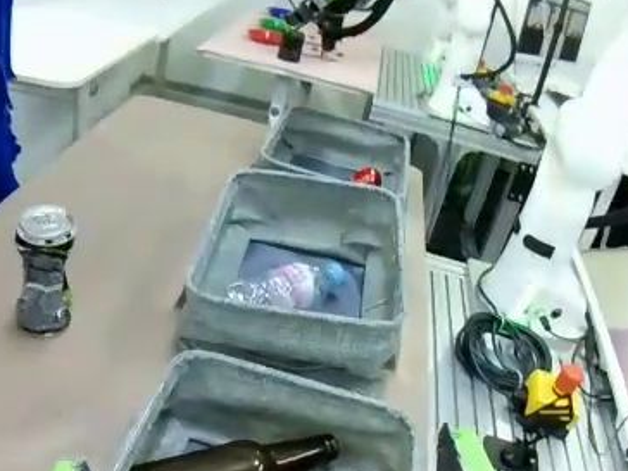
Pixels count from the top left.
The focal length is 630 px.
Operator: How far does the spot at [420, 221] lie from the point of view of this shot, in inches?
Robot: 41.3 in, roughly.
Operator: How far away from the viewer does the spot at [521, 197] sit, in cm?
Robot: 207.4 cm, roughly.
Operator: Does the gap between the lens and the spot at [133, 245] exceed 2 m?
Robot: nope
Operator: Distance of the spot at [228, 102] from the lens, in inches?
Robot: That's 141.7 in.
